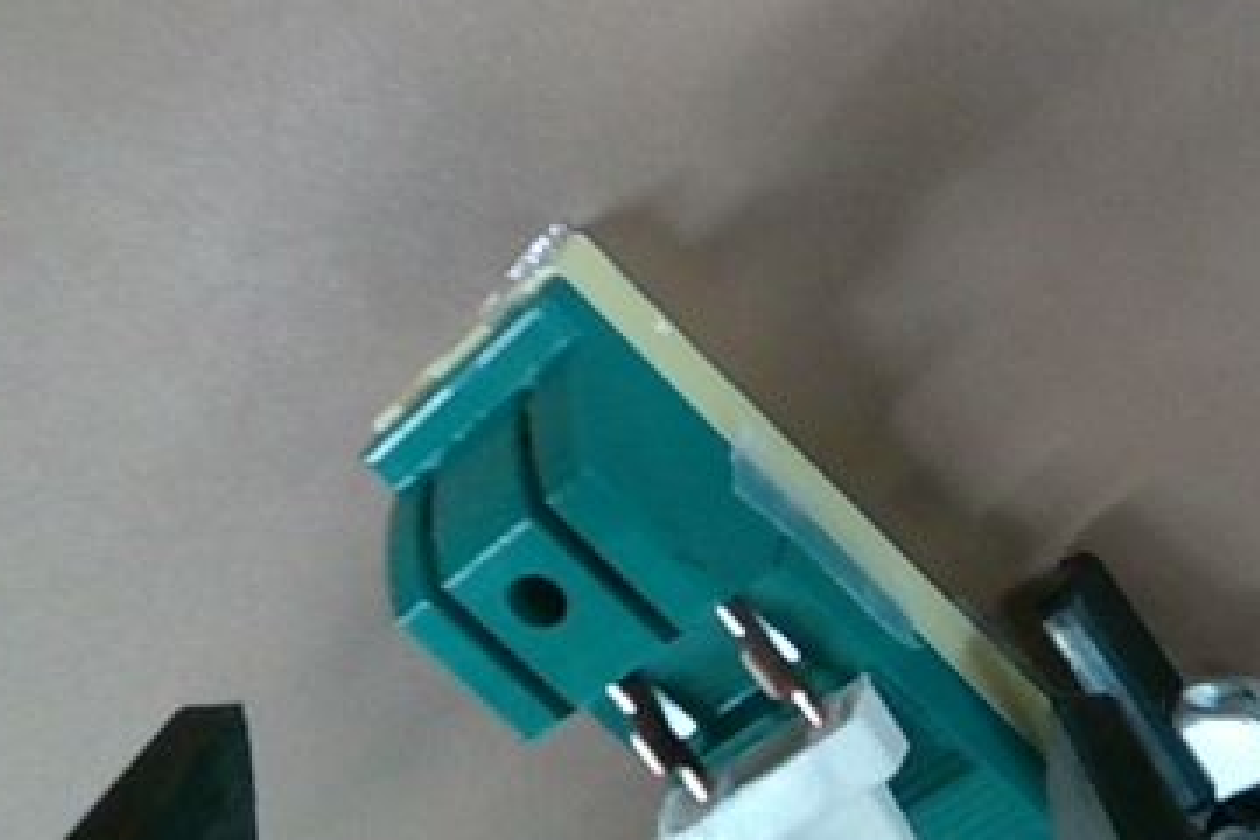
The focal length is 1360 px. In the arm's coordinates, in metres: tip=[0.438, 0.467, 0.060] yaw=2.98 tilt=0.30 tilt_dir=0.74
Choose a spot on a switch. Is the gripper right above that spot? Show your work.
Switch: at (631, 558)
Going straight down, the gripper lands at: (690, 619)
Gap right in the image ≈ -0.008 m
Gap up in the image ≈ 0.010 m
Image right, in the arm's axes = (cos(yaw), sin(yaw)) = (cos(2.98), sin(2.98)) = (-0.987, 0.161)
Image up, in the arm's axes = (-sin(yaw), cos(yaw)) = (-0.161, -0.987)
Move = gap right × image right + gap up × image up = -0.008 × (-0.987, 0.161) + 0.010 × (-0.161, -0.987) = (0.006, -0.011) m
Target = tip + move = (0.438, 0.467) + (0.006, -0.011) = (0.444, 0.456) m
Distance to move = √(0.006² + (-0.011)²) = 0.013 m
Lined up (within 0.02 m)? 0.013 < 0.02, so yes
